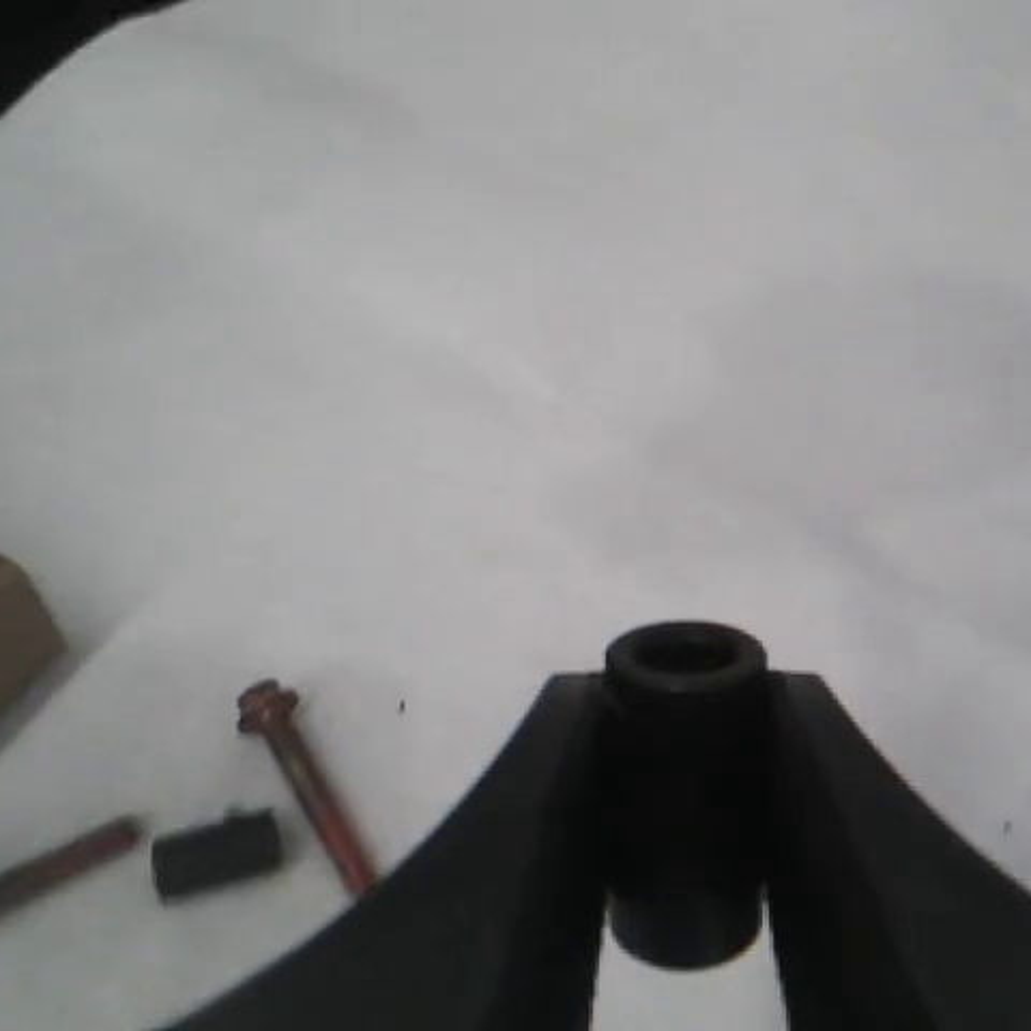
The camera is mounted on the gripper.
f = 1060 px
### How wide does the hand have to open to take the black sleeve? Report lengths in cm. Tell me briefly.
The breadth of the black sleeve is about 1.5 centimetres.

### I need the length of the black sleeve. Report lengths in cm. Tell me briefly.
End to end, the black sleeve spans about 3.5 centimetres.

